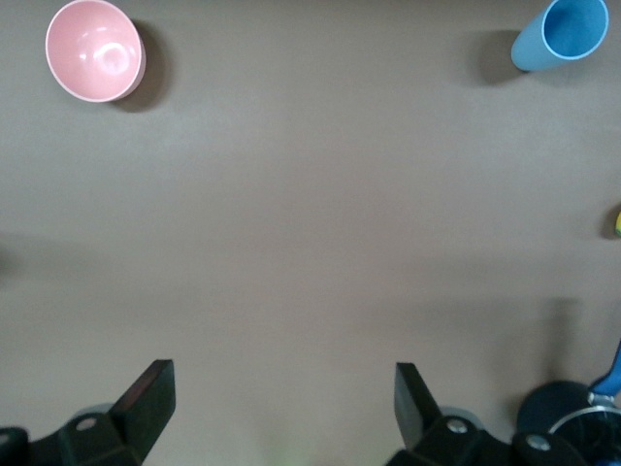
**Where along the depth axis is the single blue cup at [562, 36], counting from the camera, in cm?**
51.8

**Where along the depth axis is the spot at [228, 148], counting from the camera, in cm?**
59.5

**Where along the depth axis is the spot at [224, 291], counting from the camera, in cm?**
64.1

